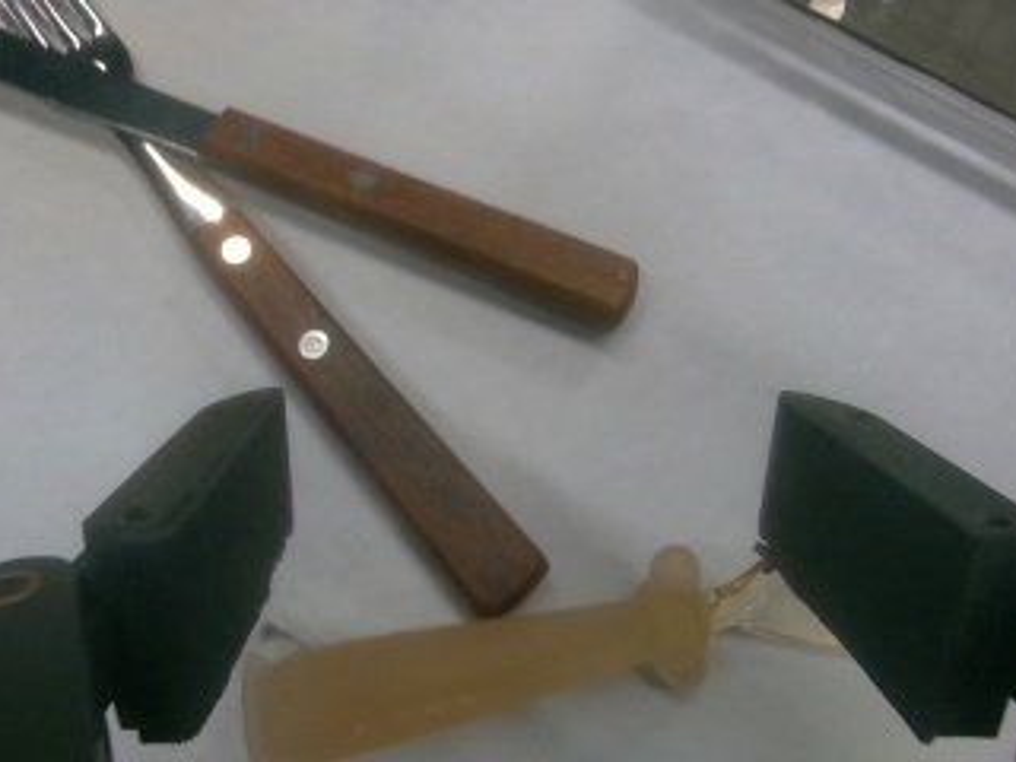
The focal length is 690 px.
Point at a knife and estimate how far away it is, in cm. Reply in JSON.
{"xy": [579, 277], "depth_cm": 14.2}
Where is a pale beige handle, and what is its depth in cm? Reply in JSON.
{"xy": [354, 696], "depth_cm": 12.1}
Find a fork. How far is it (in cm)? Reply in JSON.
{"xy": [481, 544], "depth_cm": 12.5}
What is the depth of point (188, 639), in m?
0.067
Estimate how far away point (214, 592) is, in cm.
7.2
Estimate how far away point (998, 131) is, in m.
0.172
